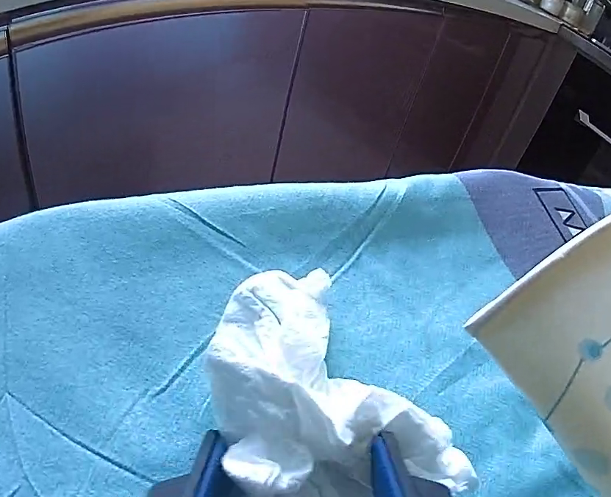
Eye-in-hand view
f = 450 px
Can you tell if the spot at pixel (100, 221) is closer to the camera than the spot at pixel (520, 76)?
Answer: yes
the spot at pixel (322, 452) further from lens than the spot at pixel (282, 127)
Answer: no
Need depth of the spot at pixel (492, 467) from the camera. (in cm) Roughly is fine.
Answer: 13 centimeters
What is the true 3D distance from the spot at pixel (520, 76) to the spot at pixel (100, 221) in cm? Roughly is fine.
Answer: 130 centimeters
I want to know how far the spot at pixel (282, 127) is from the spot at pixel (492, 467). (in cm) Roughly is fine.
Answer: 53 centimeters
Out of the spot at pixel (462, 60) and the spot at pixel (518, 269), which is closer in?
Answer: the spot at pixel (518, 269)
